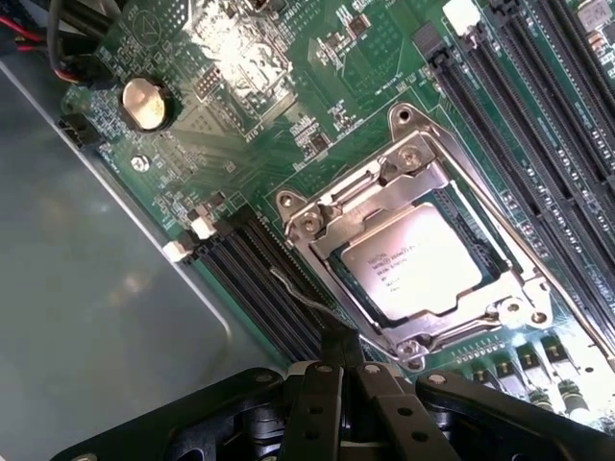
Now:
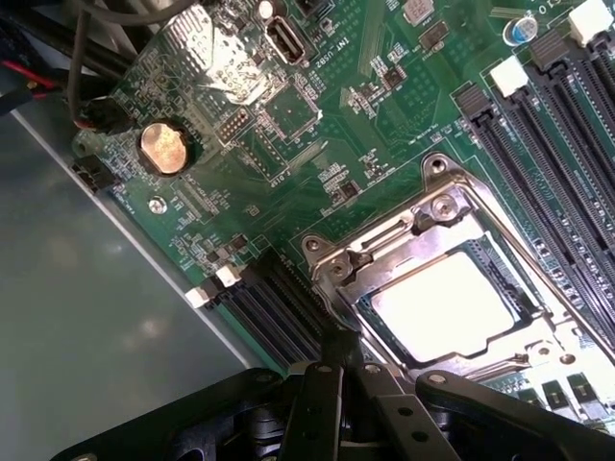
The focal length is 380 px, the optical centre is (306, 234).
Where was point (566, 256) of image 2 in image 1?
[532, 207]
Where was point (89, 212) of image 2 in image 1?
[77, 171]
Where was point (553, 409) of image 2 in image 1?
[525, 372]
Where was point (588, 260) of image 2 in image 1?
[555, 212]
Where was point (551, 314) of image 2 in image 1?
[520, 270]
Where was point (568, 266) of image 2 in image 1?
[534, 217]
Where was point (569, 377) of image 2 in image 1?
[542, 339]
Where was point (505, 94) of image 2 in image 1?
[460, 32]
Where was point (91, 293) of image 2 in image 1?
[71, 240]
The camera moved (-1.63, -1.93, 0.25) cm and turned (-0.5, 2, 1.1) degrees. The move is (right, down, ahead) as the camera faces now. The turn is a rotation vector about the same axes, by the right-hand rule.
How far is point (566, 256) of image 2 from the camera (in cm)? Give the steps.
Match in image 1: (532, 207)
Lens distortion: small
Corrected for the turn = (532, 207) rotated by (0.5, -2, -1.1) degrees = (514, 200)
Disparity in y = 200 - 256 = -56 px
Pixels from centre = 200 - 234 = -34 px
Depth = (focal length × move down - pixels from centre × move ahead) / disparity = (380 × (-1.93) - (-34) × 0.25) / (-56) = (-733.4 - (-8.5)) / (-56) = -724.9 / (-56) = 12.9 cm
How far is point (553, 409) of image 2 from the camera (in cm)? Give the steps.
Match in image 1: (525, 372)
Lens distortion: small
Corrected for the turn = (525, 372) rotated by (0.5, -2, -1.1) degrees = (510, 362)
Disparity in y = 362 - 409 = -47 px
Pixels from centre = 362 - 234 = 128 px
Depth = (focal length × move down - pixels from centre × move ahead) / disparity = (380 × (-1.93) - 128 × 0.25) / (-47) = (-733.4 - 32) / (-47) = -765.4 / (-47) = 16.3 cm
